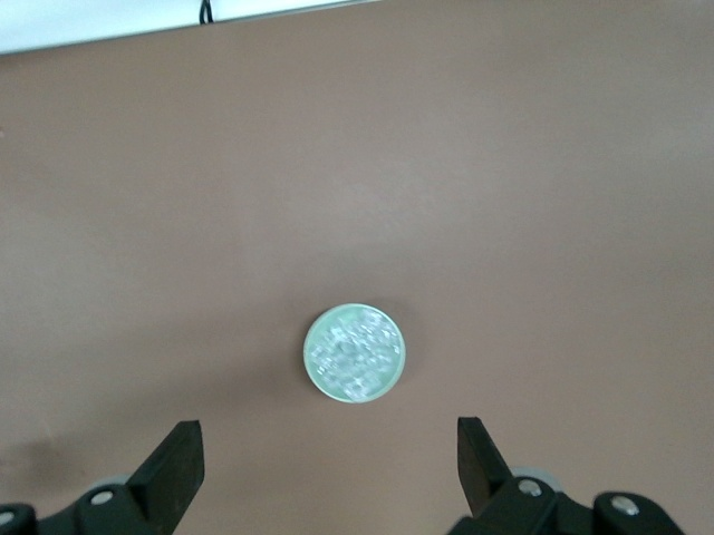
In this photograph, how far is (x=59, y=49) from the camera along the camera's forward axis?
0.575 metres

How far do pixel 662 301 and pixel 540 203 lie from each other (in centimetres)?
24.8

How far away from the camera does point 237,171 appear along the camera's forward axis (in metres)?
0.601

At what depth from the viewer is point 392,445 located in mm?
642

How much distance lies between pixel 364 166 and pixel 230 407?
39.6cm

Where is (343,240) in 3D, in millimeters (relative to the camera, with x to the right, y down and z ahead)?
(-24, -42, 618)

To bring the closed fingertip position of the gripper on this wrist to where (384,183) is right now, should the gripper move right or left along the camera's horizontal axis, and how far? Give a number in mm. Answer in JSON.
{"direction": "right", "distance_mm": 46}

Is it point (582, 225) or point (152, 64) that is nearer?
point (152, 64)

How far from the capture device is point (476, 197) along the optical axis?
0.628 m

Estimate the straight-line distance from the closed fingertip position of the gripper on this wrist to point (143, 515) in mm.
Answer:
72

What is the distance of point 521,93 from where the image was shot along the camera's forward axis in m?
0.623

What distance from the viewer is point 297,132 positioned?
0.604 meters

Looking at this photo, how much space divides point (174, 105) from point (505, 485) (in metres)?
0.629

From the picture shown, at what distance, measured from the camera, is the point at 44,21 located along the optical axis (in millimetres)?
563

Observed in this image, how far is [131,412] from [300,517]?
0.291 metres

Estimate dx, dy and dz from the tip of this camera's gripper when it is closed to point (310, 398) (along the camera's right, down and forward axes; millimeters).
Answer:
(-60, 129, 464)

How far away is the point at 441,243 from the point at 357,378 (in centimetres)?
22.6

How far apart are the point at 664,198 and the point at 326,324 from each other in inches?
21.37

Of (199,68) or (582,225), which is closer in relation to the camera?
(199,68)

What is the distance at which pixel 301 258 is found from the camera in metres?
0.615

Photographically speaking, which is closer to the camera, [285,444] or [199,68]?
[199,68]

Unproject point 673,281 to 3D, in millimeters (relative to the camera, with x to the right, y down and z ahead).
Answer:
(483, 19, 658)

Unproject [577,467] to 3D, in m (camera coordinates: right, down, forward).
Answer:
(0.339, 0.309, 0.665)

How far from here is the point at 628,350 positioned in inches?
25.96

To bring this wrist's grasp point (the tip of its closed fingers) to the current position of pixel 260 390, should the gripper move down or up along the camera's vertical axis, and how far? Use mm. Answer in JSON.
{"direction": "down", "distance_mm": 116}
